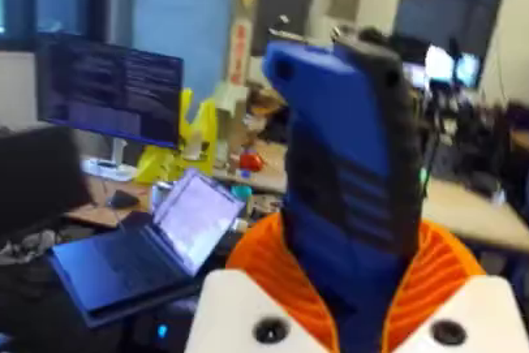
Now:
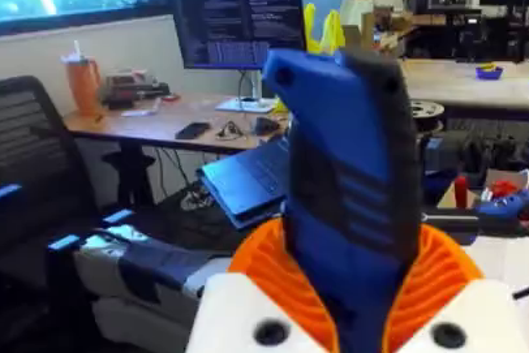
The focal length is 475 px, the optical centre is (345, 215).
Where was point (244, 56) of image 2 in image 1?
[110, 123]
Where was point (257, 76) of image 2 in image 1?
[119, 143]
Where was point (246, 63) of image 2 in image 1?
[111, 129]
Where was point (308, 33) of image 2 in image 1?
[182, 115]
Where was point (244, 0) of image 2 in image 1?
[120, 71]
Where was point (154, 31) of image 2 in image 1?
[4, 70]
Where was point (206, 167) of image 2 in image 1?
[56, 248]
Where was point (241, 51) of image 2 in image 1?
[108, 117]
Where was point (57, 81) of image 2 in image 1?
out of view
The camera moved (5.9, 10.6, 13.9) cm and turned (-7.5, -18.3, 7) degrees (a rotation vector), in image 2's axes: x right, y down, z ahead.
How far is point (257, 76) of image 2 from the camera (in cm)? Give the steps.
Same point in image 1: (119, 143)
Lens distortion: small
Without the rotation = (119, 143) rotated by (7.5, 18.3, -7) degrees = (272, 105)
Shift in y = 105 − 76 = 29 px
Pixels from centre = 105 − 215 = -110 px
Depth = (focal length × move down − pixels from centre × move ahead) ÷ shift = (475 × 10.6 − (-110) × 13.9) ÷ 29 = (5035 − (-1529)) ÷ 29 = 6564 ÷ 29 = 226.3 cm
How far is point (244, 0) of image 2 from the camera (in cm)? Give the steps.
Same point in image 1: (120, 71)
Lens distortion: small
Without the rotation = (120, 71) rotated by (7.5, 18.3, -7) degrees = (262, 36)
Shift in y = 36 − 0 = 36 px
Pixels from centre = 36 − 215 = -179 px
Depth = (focal length × move down − pixels from centre × move ahead) ÷ shift = (475 × 10.6 − (-179) × 13.9) ÷ 36 = (5035 − (-2488.1)) ÷ 36 = 7523.1 ÷ 36 = 209.0 cm
